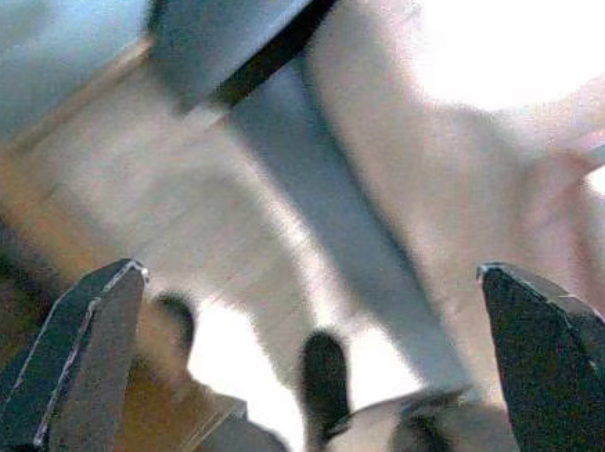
> distance camera the floor at pixel (173, 210)
[A] 79.5 centimeters
[B] 39.4 centimeters
[C] 19.5 centimeters
A
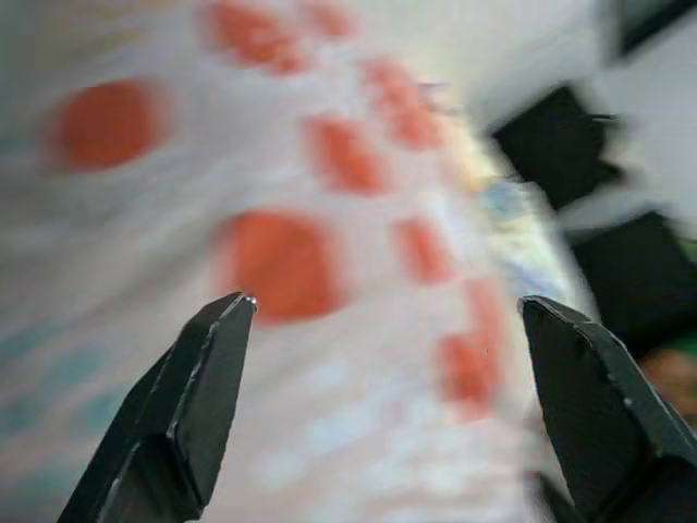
> distance camera the surface at (179, 355)
[A] 8.0 centimeters
[B] 11.7 centimeters
[C] 17.0 centimeters
A
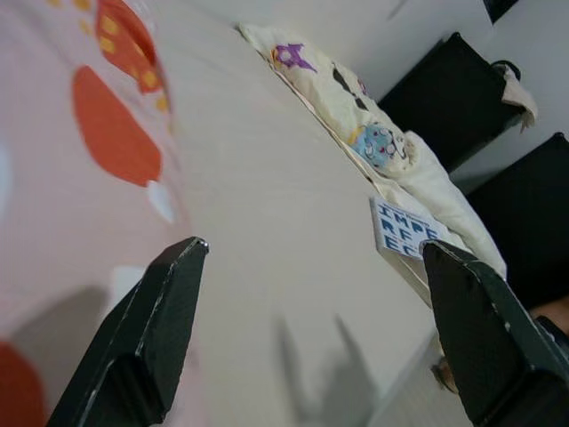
> distance camera the pink pillow at pixel (80, 178)
[A] 15.2 centimeters
[B] 26.4 centimeters
[C] 8.7 centimeters
[D] 5.0 centimeters
A
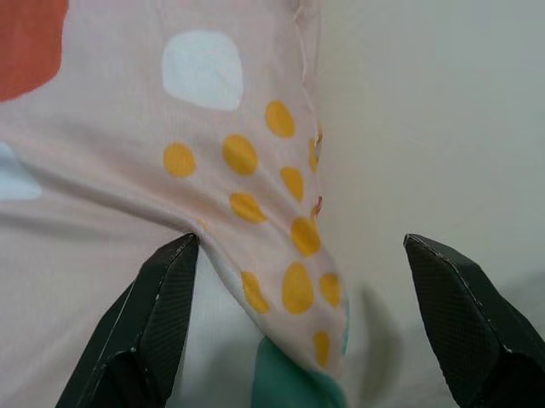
> distance camera the pillow at pixel (289, 254)
[A] 11.2 centimeters
[B] 7.9 centimeters
[C] 5.5 centimeters
[D] 3.9 centimeters
A
